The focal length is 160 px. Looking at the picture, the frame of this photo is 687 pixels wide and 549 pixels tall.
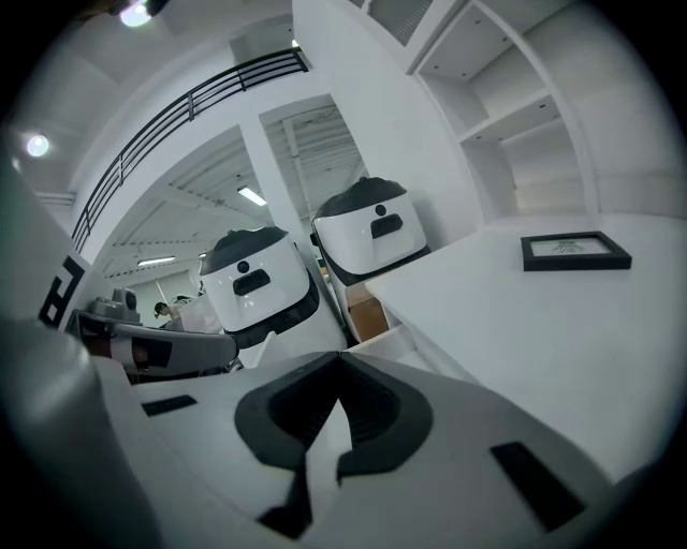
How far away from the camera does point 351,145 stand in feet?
9.647

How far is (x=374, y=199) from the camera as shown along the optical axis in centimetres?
69.3

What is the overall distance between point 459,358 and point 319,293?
2.688 feet

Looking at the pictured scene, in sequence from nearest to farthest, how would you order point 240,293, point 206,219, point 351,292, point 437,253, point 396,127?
point 437,253 < point 351,292 < point 240,293 < point 396,127 < point 206,219

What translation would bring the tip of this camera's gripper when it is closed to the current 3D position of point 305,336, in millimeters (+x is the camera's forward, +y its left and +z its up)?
(650, 176, -265)

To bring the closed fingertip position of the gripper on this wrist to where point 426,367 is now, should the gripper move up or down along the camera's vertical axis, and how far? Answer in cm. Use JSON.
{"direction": "down", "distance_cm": 15.3}

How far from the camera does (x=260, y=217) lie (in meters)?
4.450

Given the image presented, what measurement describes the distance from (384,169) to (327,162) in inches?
117.90

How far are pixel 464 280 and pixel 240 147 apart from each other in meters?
2.850

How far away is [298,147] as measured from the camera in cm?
240.4

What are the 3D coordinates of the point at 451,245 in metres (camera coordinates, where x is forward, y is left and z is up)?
(0.360, -0.274, 0.068)

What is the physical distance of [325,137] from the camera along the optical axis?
2.412m

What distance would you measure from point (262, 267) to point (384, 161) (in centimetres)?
112.5

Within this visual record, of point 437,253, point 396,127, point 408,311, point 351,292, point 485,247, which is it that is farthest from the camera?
point 396,127

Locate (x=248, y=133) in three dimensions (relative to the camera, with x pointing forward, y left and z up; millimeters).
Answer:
(1171, 930, 1374)

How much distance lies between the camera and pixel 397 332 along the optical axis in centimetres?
34.0

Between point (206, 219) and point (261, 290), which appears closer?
point (261, 290)

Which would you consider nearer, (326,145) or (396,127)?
(396,127)

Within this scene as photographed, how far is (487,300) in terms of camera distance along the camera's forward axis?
14.0 cm

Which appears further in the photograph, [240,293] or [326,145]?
[326,145]

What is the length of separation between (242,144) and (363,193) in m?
2.290

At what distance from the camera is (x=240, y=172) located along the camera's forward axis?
229.6 centimetres

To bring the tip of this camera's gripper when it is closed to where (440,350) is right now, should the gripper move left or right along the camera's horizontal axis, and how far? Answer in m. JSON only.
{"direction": "right", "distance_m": 0.092}

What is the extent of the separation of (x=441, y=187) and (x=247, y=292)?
3.522ft

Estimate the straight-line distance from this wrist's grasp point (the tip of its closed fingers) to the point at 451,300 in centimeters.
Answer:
15.5

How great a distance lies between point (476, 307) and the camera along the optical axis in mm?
142

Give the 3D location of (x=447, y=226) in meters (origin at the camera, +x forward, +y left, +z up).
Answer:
(0.780, -0.573, 0.248)
